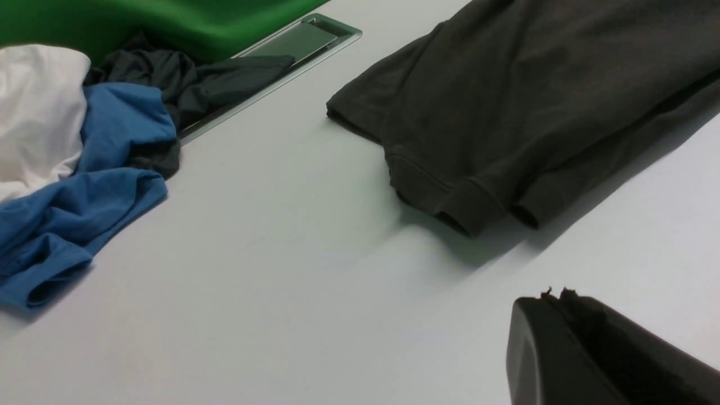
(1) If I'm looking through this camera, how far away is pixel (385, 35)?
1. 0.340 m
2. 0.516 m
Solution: 2.
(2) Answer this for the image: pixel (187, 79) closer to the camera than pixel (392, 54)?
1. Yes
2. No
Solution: 2.
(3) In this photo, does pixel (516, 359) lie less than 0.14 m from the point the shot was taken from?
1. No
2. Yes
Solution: 2.
